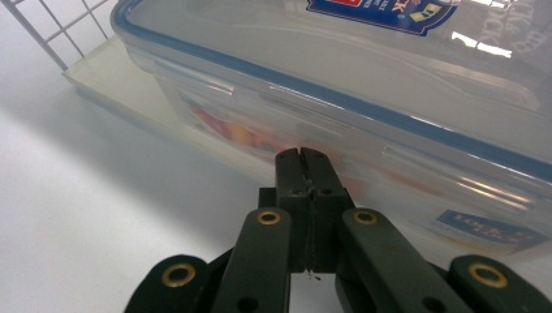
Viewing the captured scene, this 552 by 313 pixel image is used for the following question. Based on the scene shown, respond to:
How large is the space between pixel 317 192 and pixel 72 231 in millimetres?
149

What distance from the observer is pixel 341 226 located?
0.072 meters

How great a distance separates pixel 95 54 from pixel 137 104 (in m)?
0.070

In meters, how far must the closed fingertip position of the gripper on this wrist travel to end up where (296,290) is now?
0.060

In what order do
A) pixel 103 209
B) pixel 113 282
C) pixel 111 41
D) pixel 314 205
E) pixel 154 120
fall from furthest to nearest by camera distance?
pixel 111 41
pixel 154 120
pixel 103 209
pixel 113 282
pixel 314 205

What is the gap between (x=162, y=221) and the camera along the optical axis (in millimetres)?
156

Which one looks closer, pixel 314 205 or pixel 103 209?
pixel 314 205

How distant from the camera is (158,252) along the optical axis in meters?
0.147

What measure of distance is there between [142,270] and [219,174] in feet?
0.210

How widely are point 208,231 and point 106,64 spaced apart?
15.3cm

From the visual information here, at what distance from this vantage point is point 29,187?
17.2 cm

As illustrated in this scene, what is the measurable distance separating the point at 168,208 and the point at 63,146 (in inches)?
3.63

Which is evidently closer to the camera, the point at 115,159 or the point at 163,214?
the point at 163,214

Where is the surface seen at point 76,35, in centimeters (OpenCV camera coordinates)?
(-17.8, -10.7, 25.1)

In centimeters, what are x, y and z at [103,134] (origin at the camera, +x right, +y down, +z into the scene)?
(-11.6, -1.4, 19.0)

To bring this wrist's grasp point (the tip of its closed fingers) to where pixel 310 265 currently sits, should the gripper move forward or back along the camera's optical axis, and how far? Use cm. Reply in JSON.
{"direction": "back", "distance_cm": 3.2}

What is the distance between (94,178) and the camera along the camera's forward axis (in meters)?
0.173

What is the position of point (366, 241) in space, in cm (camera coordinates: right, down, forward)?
(2.0, 1.9, 6.3)

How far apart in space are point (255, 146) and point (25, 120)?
0.176 m

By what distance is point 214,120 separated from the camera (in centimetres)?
15.7

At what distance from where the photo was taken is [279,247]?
2.45 inches

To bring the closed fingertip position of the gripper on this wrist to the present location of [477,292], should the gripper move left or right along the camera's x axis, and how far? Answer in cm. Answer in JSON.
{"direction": "right", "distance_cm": 2.9}

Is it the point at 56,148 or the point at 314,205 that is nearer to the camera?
the point at 314,205

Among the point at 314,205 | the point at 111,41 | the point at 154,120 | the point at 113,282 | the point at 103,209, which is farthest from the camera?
the point at 111,41

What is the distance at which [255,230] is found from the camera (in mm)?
68

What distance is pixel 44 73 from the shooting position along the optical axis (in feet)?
0.743

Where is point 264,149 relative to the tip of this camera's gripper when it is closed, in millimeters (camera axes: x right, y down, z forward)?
(-14, -10, 38)
